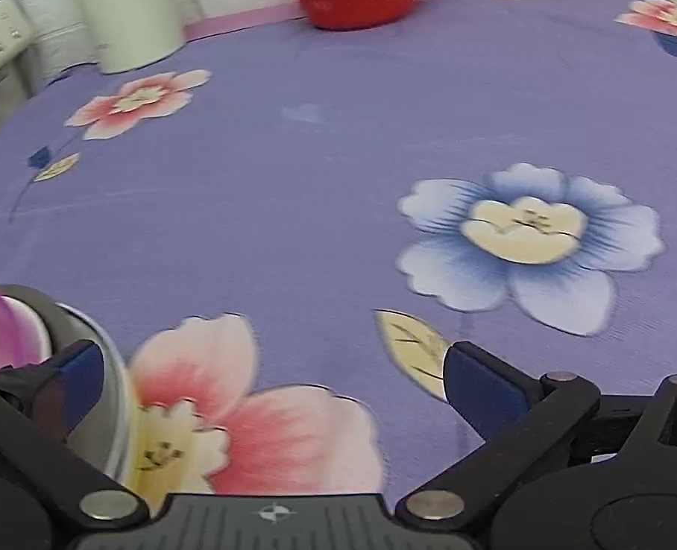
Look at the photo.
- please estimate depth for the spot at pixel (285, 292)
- 11.0 inches
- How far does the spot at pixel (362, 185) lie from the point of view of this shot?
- 13.5 inches
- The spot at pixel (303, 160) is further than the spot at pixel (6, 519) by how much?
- 13.0 inches
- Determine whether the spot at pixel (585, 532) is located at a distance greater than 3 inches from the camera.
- No
